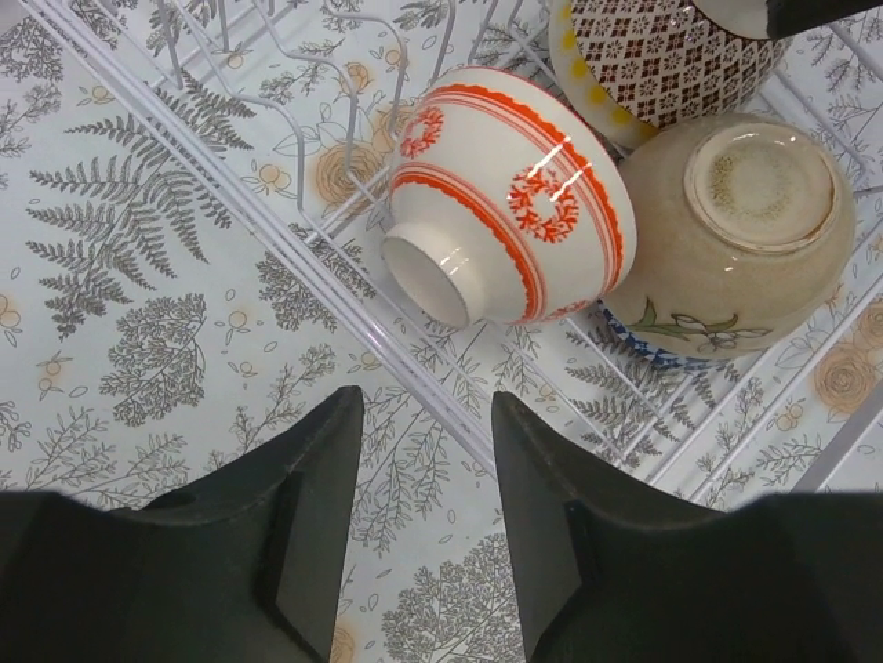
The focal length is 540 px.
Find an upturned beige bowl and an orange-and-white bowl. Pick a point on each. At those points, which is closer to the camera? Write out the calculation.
Upturned beige bowl: at (745, 235), depth ≈ 21.2 cm
Orange-and-white bowl: at (504, 194), depth ≈ 18.8 cm
Comparison: 18.8 < 21.2
Answer: orange-and-white bowl
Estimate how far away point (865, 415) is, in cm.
32.0
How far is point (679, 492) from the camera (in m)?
0.304
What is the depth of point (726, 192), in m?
0.215
